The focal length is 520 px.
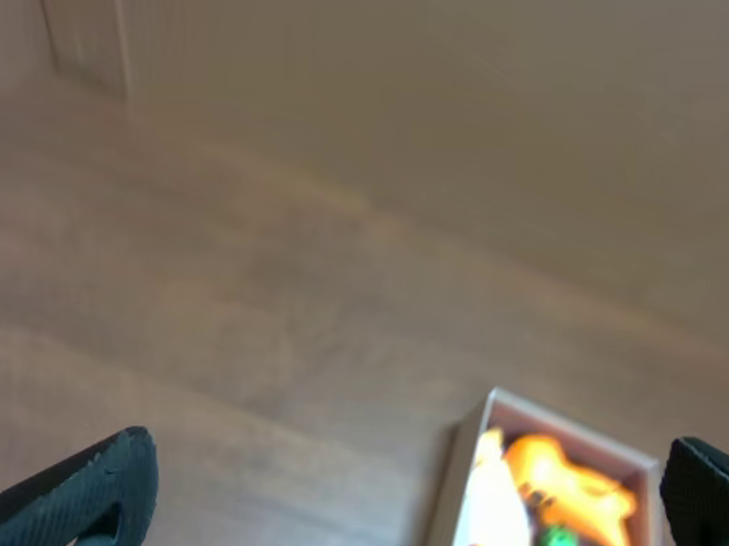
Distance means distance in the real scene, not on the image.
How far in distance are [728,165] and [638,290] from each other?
24.2 centimetres

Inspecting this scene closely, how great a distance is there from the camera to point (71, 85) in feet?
2.519

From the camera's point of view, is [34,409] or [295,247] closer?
[34,409]

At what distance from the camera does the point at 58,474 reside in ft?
0.252

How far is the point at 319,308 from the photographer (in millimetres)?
644

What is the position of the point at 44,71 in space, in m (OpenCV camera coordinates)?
(-0.446, -0.284, 0.767)

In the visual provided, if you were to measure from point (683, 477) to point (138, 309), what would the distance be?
58.4 cm

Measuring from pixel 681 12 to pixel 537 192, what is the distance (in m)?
0.267

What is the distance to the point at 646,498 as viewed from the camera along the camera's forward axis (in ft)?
1.640

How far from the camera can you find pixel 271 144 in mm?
764

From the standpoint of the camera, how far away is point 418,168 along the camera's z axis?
2.363 feet

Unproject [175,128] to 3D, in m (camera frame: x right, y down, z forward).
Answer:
(-0.267, -0.206, 0.768)

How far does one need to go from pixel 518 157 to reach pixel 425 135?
12.4 cm

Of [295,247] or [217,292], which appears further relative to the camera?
[295,247]

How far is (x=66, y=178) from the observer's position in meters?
0.671

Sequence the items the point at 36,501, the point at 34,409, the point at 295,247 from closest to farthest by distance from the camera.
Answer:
the point at 36,501 < the point at 34,409 < the point at 295,247

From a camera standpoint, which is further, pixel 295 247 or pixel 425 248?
pixel 425 248

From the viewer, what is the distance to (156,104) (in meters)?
0.772

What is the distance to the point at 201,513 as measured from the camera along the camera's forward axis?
19.00 inches

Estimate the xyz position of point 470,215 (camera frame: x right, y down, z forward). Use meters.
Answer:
(0.157, -0.085, 0.754)

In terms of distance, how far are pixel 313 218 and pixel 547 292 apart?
35.9cm

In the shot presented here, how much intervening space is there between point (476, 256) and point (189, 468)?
0.469 meters

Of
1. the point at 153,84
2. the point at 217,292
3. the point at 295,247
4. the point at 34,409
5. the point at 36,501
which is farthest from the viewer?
the point at 153,84
